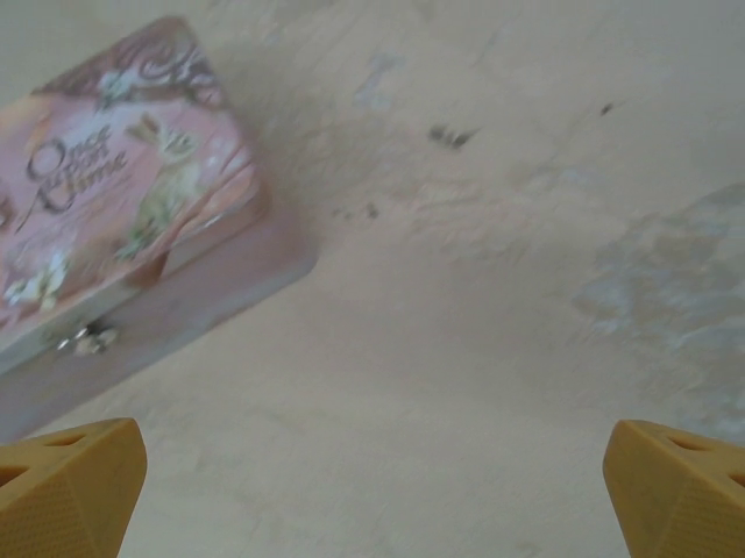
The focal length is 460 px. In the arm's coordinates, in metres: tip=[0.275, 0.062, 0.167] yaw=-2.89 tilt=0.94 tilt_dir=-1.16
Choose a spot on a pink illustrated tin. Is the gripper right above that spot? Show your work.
Pink illustrated tin: pixel (143, 229)
Spot straight below the gripper: (446, 482)
Error right in the image ≈ -0.132 m
Error up in the image ≈ 0.112 m
Image right, in the arm's axes = (cos(yaw), sin(yaw)) = (cos(-2.89), sin(-2.89)) = (-0.969, -0.249)
Image up, in the arm's axes = (-sin(yaw), cos(yaw)) = (0.249, -0.969)
Move = error right × image right + error up × image up = -0.132 × (-0.969, -0.249) + 0.112 × (0.249, -0.969) = (0.156, -0.076) m
Target = tip + move = (0.275, 0.062) + (0.156, -0.076) = (0.431, -0.014) m
Distance to move = √(0.156² + (-0.076)²) = 0.174 m
Lined up (within 0.02 m)? 0.174 ≥ 0.02, so no
